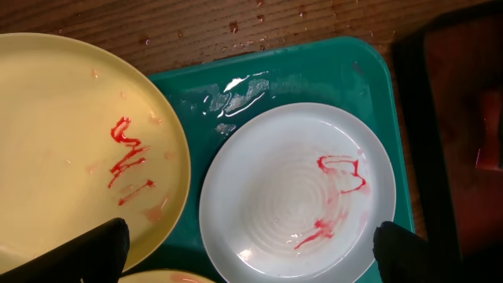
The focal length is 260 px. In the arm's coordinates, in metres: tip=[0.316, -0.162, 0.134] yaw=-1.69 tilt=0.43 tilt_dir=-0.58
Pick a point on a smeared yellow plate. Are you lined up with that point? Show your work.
Smeared yellow plate: at (72, 89)
Spot straight below the gripper: (222, 170)
Offset right in the picture ≈ -0.110 m
Offset up in the picture ≈ 0.064 m
Picture right, in the arm's axes = (cos(yaw), sin(yaw)) = (cos(-1.69), sin(-1.69)) = (-0.119, -0.993)
Picture up, in the arm's axes = (-sin(yaw), cos(yaw)) = (0.993, -0.119)
Move = offset right × picture right + offset up × picture up = -0.110 × (-0.119, -0.993) + 0.064 × (0.993, -0.119) = (0.077, 0.102) m
Target = tip + move = (0.316, -0.162) + (0.077, 0.102) = (0.393, -0.060) m
Length of the move = √(0.077² + 0.102²) = 0.128 m
Lined up (within 0.02 m)? 0.128 ≥ 0.02, so no
